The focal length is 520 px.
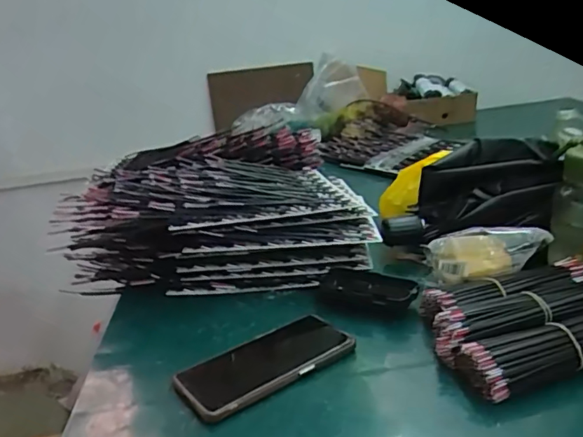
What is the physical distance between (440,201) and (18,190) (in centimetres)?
118.9

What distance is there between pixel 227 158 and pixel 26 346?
1.202m

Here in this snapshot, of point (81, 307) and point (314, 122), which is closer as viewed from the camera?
point (314, 122)

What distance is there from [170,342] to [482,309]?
317 millimetres

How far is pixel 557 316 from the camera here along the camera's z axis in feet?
1.516

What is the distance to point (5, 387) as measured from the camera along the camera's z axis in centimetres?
163.4

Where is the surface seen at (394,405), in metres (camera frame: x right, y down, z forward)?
(0.086, 0.157, 0.430)

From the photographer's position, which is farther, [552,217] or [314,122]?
[314,122]

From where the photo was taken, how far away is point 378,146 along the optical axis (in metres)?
1.114

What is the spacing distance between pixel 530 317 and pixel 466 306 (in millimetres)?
57

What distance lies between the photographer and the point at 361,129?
1.207 meters

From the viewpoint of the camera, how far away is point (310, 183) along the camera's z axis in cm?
74.2

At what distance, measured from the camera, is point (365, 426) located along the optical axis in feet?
1.337

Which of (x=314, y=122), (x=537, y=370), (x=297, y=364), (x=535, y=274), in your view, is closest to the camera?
(x=537, y=370)

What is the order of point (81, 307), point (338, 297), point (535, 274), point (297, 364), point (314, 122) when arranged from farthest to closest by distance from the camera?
point (81, 307) → point (314, 122) → point (338, 297) → point (535, 274) → point (297, 364)

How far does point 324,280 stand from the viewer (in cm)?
62.2

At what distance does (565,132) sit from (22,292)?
1535 millimetres

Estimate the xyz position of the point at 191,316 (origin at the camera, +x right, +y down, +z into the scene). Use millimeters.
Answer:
(-114, 113, 599)

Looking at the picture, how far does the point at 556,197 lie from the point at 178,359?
442 mm

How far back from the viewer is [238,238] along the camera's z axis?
62.1 centimetres

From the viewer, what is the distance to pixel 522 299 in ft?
1.594

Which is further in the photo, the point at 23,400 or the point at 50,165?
the point at 23,400

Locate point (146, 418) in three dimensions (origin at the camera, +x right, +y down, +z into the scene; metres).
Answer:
(-0.122, 0.169, 0.442)
